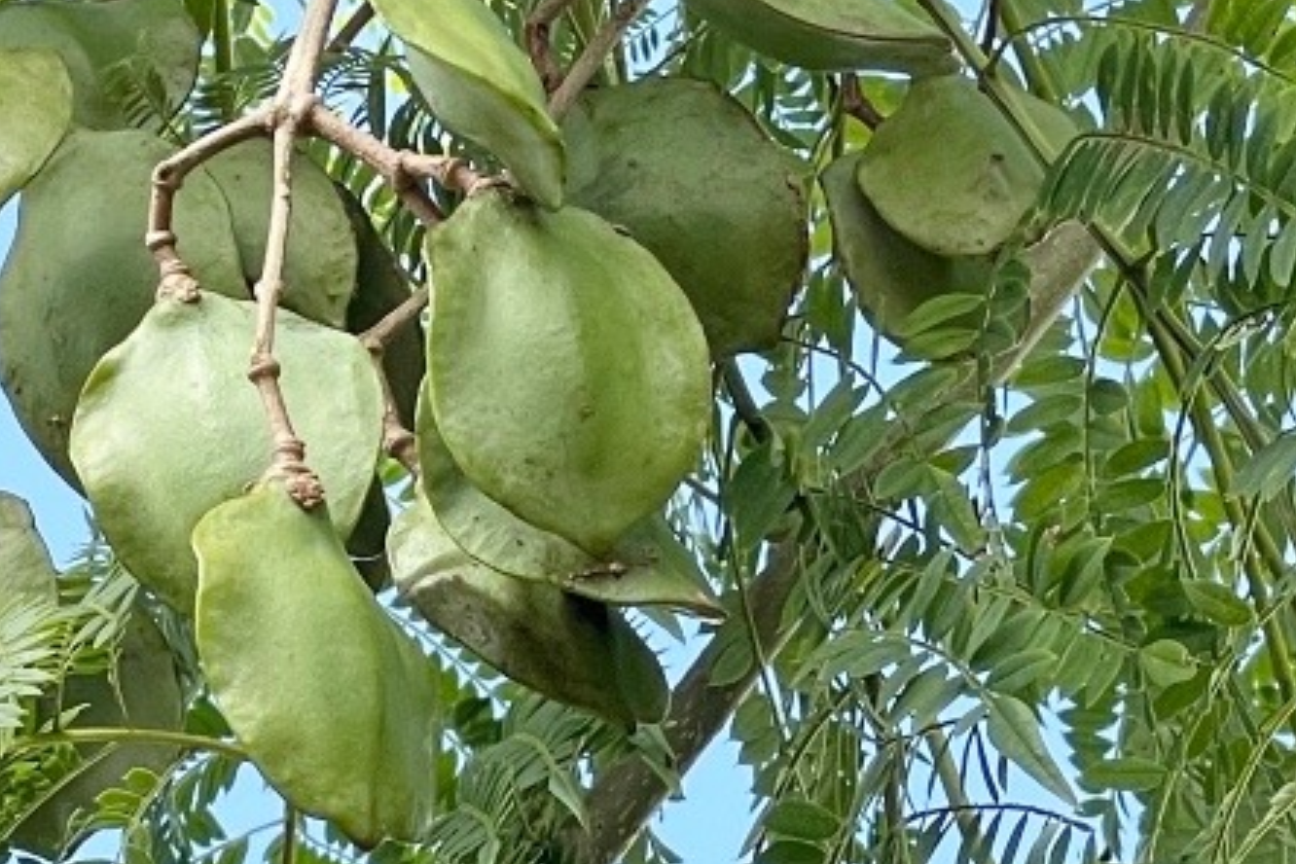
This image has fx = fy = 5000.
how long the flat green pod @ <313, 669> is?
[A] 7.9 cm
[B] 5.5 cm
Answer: B
